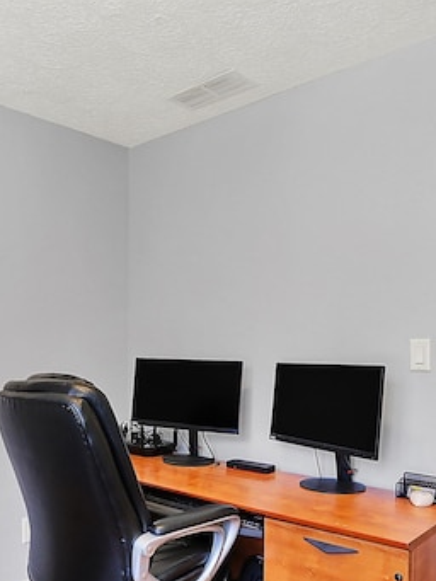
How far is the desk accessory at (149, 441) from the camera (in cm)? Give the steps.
Endpoints: (121, 431), (177, 445)
Physical size: about 30.3 cm
Size in the image = sqrt((177 - 121)^2 + (445 - 431)^2) = 58 px
Focal length: about 580 px
Distance = focal length * physical size / size in the image = 580 * 30.3 / 58 = 303.0 cm
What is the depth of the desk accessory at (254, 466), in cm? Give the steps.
Endpoints: (225, 463), (275, 470)
Physical size: about 23.1 cm
Size in the image = sqrt((275 - 225)^2 + (470 - 463)^2) = 50 px
Distance = focal length * physical size / size in the image = 580 * 23.1 / 50 = 268.0 cm
